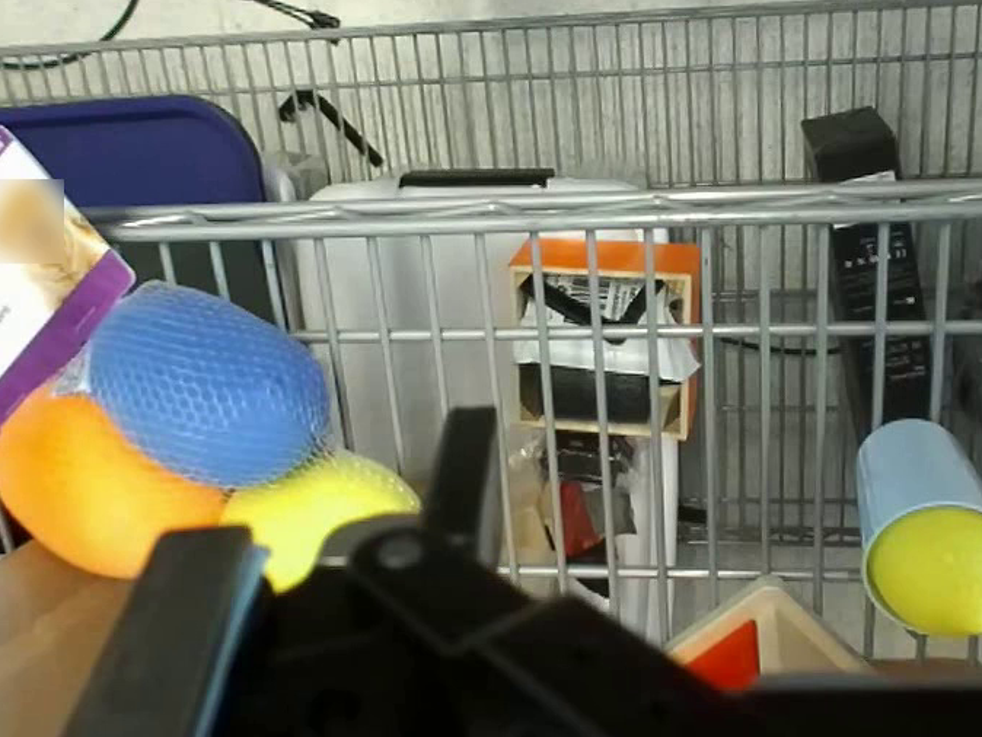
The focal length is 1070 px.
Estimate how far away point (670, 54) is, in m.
1.02
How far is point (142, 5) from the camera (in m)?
1.07
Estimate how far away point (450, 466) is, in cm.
13.5
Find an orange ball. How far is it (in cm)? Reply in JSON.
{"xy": [95, 498], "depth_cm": 37.1}
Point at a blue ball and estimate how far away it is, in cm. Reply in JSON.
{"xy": [204, 382], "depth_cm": 35.1}
